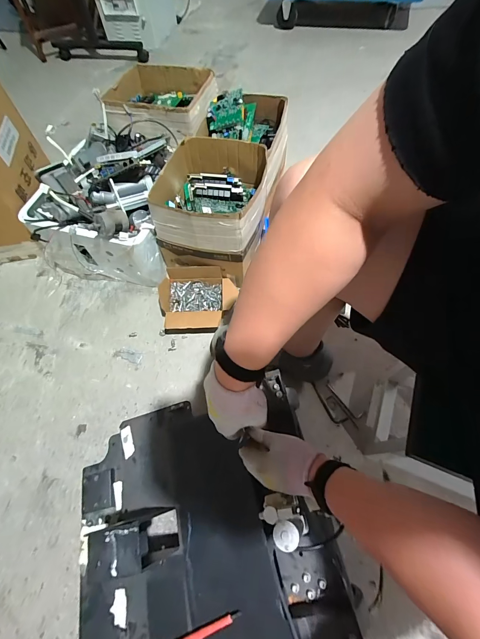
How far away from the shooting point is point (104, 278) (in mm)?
930

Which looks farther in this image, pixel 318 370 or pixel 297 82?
pixel 297 82

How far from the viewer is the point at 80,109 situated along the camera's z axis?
1355 mm

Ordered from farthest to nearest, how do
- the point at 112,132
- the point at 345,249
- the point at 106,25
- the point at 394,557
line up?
the point at 106,25, the point at 112,132, the point at 394,557, the point at 345,249

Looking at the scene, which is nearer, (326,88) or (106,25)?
(326,88)

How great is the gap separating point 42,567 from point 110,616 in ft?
0.604

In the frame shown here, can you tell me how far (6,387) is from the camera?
785 mm

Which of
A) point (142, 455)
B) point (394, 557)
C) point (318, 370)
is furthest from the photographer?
point (318, 370)

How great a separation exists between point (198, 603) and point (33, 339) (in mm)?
753

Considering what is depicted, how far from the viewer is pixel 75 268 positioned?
90.7 centimetres

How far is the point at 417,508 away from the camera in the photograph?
0.300 m

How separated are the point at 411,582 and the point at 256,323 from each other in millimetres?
264

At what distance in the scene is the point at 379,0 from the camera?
1409 millimetres

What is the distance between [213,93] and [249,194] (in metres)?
0.362

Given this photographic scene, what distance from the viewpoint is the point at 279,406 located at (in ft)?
1.892

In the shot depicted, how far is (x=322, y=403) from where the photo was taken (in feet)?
2.430

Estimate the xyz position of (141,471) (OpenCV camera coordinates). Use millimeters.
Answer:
(-200, 303, 605)

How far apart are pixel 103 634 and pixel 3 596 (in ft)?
0.776

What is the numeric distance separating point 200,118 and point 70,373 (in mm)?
826

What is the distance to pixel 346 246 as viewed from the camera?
0.254m

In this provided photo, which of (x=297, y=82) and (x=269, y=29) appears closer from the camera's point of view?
(x=297, y=82)

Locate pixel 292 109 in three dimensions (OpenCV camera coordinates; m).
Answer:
(0.221, -0.889, 1.211)

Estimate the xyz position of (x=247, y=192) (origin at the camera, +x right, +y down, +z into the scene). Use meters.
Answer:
(0.022, -0.374, 0.847)
